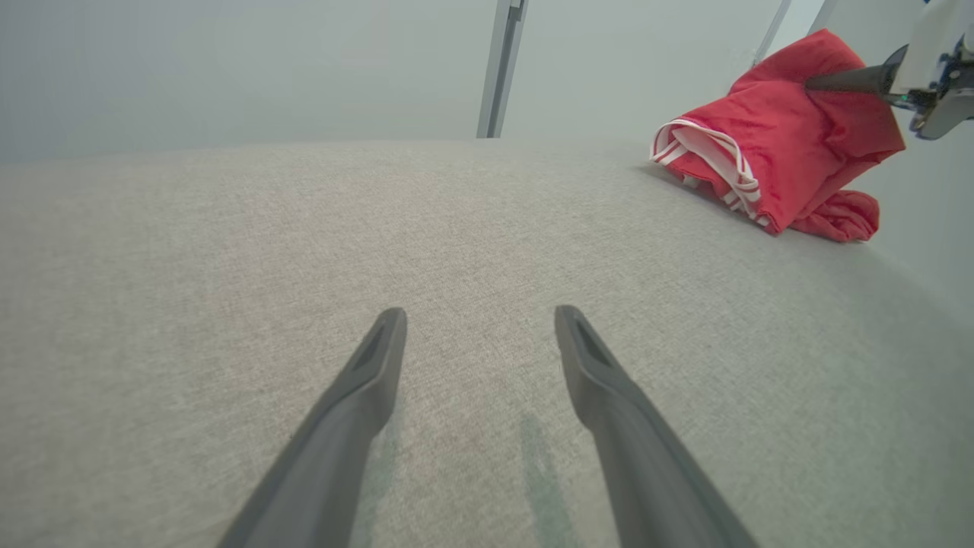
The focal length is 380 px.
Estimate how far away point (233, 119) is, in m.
0.504
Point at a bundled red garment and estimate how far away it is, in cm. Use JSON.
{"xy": [776, 145], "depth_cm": 33.6}
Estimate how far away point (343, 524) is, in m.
0.065
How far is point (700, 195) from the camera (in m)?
0.364
